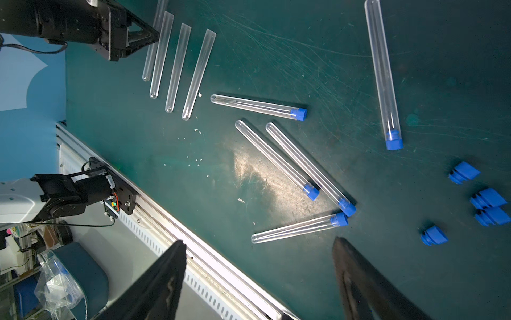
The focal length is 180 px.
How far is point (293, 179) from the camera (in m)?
0.27
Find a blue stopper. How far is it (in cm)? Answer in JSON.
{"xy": [433, 237], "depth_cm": 20.0}
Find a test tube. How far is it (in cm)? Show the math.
Location: (274, 157)
Edge pixels: (236, 121), (316, 196)
Apparent size = √((316 - 236)² + (196 - 121)²) = 110 px
Physical size ≈ 16.2 cm
Distance from the camera = focal length × physical size / apparent size = 180 × 16.2 / 110 = 26.5 cm
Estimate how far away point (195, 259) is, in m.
0.39
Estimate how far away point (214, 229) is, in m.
0.35
